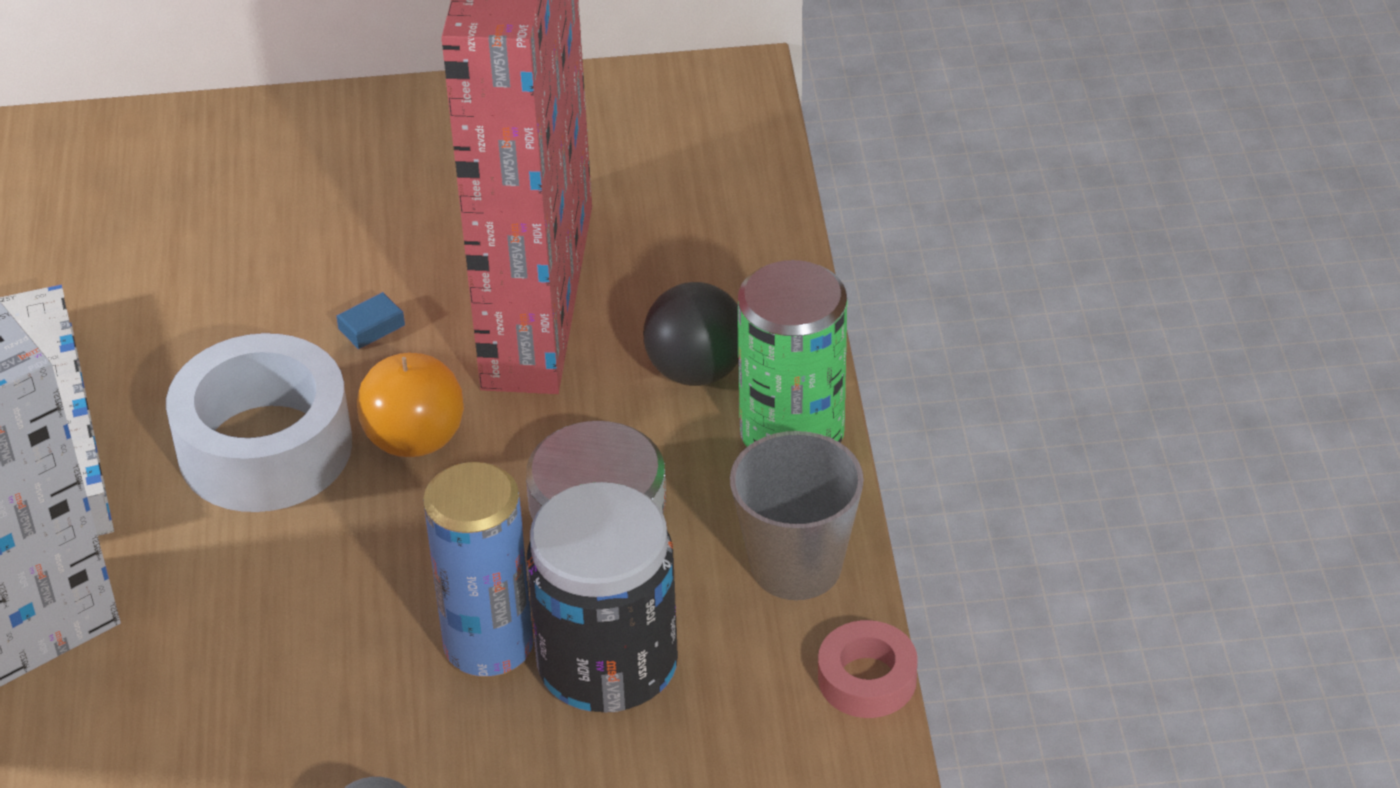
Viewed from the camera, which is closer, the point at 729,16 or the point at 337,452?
the point at 337,452

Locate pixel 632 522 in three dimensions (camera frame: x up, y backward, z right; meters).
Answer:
(-0.072, -1.524, -0.038)

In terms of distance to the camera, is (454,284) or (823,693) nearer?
(823,693)

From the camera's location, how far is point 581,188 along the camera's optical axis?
5.994 feet

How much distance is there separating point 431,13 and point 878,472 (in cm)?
81.8

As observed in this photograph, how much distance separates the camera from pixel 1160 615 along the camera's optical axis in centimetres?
247.7

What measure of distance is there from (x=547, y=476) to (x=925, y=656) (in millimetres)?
860

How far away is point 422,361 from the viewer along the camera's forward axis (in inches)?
66.97

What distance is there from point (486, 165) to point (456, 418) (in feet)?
0.560

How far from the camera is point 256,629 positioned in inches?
64.07

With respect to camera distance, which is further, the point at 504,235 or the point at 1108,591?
the point at 1108,591

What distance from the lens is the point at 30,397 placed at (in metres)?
1.484

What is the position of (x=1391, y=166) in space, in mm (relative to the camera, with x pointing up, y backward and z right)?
(242, -2912, 737)

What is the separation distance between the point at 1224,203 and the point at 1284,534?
46.9 centimetres

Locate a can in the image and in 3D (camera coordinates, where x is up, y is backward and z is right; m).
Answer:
(792, 351), at (0.025, -1.636, 0.055)

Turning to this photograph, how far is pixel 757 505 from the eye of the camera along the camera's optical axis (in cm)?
164.2

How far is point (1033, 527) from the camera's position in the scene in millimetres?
2557

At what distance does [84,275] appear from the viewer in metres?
1.853
